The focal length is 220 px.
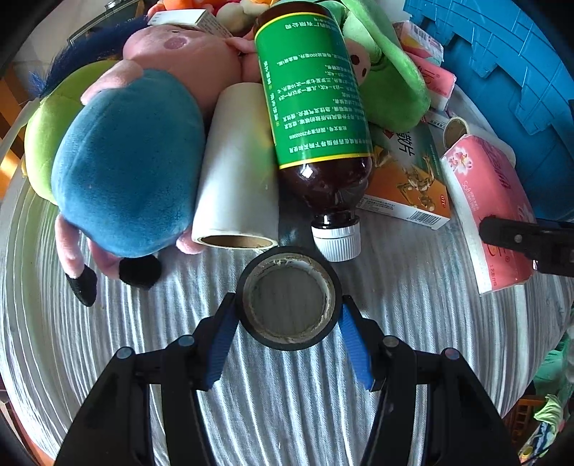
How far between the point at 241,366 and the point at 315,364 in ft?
0.144

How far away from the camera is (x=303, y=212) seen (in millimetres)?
149

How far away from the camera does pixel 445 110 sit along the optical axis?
208 mm

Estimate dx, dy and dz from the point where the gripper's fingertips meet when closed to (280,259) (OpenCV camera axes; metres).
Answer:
(-0.003, -0.026, -0.016)

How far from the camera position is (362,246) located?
0.140 meters

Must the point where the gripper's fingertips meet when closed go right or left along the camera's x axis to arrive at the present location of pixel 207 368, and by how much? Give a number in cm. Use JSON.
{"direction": "left", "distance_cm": 2.6}

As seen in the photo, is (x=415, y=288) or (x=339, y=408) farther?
(x=415, y=288)

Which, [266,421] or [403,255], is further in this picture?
[403,255]

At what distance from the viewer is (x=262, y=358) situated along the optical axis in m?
0.117

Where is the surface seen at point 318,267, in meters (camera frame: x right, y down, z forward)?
(0.016, 0.013, 0.113)

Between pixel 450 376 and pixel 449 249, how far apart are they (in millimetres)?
125

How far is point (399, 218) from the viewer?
0.488 feet

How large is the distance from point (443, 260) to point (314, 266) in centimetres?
10.8

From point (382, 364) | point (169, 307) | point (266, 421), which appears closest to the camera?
point (382, 364)

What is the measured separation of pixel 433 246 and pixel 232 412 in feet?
0.595

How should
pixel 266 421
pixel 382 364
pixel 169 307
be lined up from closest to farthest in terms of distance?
pixel 382 364, pixel 266 421, pixel 169 307

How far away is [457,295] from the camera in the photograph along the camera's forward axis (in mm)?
127

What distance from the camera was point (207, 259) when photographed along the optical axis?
13.5cm

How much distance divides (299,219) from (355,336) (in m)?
0.086

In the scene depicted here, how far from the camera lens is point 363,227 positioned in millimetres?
145

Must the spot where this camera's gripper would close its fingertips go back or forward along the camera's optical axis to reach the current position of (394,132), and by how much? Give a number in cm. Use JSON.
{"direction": "forward", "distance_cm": 3.9}

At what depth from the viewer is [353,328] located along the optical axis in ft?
0.287

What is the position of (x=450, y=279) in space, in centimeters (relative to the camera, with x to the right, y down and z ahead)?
(12.4, 2.8, 13.2)

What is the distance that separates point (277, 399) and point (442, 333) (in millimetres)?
121

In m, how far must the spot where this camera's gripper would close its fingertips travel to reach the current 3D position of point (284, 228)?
0.046

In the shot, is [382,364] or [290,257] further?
[290,257]

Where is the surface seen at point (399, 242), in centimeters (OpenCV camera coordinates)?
(8.0, 0.0, 14.1)
